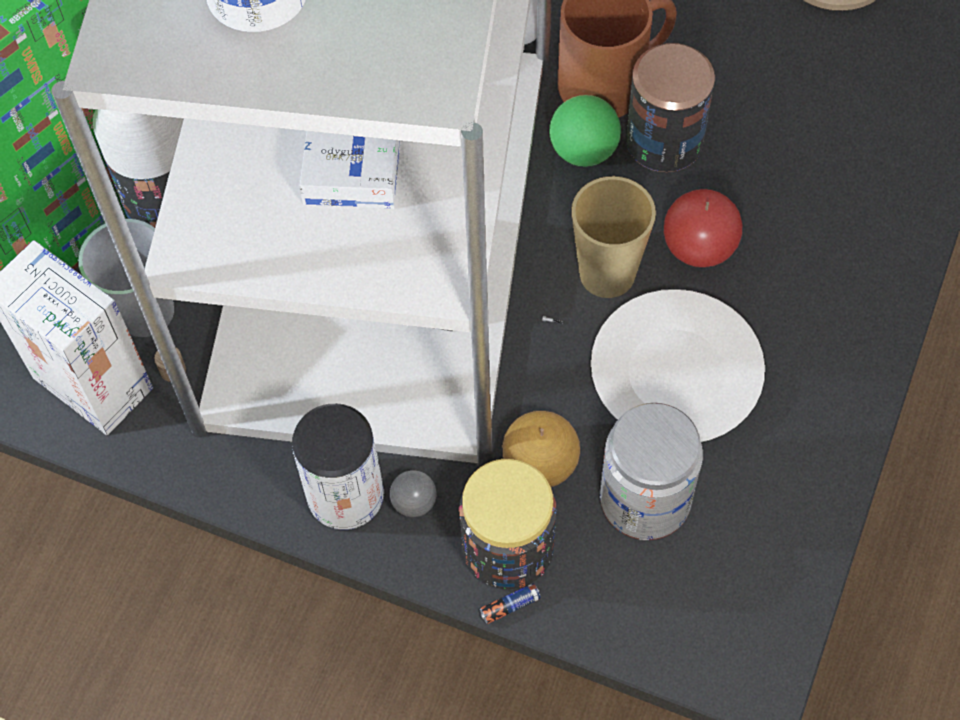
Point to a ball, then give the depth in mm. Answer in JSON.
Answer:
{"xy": [585, 130], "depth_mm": 1550}

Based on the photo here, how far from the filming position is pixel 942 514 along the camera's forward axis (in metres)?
2.380

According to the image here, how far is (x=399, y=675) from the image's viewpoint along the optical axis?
228.8 cm

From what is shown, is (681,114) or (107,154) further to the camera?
(681,114)

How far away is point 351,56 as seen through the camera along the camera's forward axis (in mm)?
1043

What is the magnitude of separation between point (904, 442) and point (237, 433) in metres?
1.267

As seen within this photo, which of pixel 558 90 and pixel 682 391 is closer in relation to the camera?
pixel 682 391

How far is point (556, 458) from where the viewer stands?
140.7 centimetres

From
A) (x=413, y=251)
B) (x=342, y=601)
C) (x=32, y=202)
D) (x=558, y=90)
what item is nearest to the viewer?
(x=413, y=251)

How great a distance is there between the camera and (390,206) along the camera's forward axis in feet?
4.183

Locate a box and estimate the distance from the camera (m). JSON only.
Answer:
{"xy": [71, 337], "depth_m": 1.344}

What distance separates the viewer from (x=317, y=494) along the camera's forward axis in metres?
1.375

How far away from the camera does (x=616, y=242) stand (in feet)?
5.063

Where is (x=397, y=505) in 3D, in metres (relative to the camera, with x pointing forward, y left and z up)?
(1.419, 0.070, -0.124)

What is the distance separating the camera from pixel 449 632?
7.593ft

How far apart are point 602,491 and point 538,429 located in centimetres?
7.6

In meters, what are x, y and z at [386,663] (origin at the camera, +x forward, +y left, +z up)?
(2.296, 0.128, -0.417)

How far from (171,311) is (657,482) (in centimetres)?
48.9

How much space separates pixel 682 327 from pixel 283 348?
361mm
